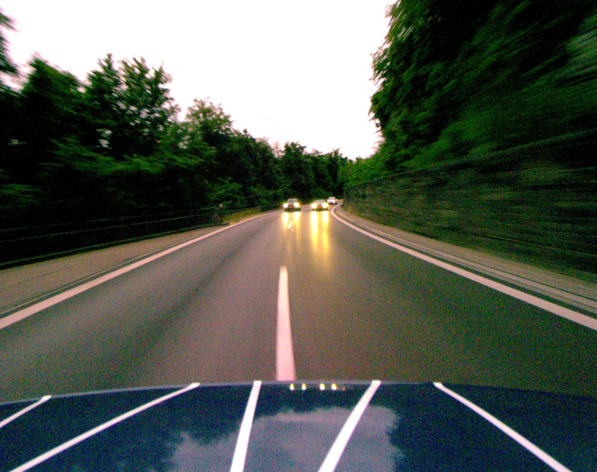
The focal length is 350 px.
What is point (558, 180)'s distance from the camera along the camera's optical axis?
6948 mm

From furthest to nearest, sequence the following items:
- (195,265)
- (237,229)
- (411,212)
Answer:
(237,229), (411,212), (195,265)

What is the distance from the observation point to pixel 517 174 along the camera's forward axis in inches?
319

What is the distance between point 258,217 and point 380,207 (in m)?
15.2

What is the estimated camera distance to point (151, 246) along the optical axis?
14165mm

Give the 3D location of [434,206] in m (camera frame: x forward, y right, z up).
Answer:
(12.35, 4.44, 1.02)

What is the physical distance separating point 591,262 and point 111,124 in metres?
35.2

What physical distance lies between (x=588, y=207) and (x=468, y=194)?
3774 millimetres

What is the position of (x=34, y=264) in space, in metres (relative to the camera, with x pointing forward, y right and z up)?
(11.36, -9.24, -1.03)

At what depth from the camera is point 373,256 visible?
10.5 meters

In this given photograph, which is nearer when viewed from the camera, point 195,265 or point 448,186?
point 195,265

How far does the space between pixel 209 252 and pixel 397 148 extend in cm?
3307

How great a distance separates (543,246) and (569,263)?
68 centimetres

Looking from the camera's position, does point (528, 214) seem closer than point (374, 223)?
Yes

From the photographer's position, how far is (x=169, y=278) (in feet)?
24.8

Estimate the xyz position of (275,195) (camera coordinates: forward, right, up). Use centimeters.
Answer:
(7337, -533, 865)

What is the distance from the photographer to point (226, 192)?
47567 mm

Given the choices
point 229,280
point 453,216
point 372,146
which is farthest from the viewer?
point 372,146

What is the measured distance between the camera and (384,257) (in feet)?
34.2

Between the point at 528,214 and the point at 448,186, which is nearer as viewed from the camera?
the point at 528,214

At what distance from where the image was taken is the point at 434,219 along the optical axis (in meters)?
12.3

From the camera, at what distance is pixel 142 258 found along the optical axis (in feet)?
34.2

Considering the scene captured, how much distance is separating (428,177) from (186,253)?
868 cm
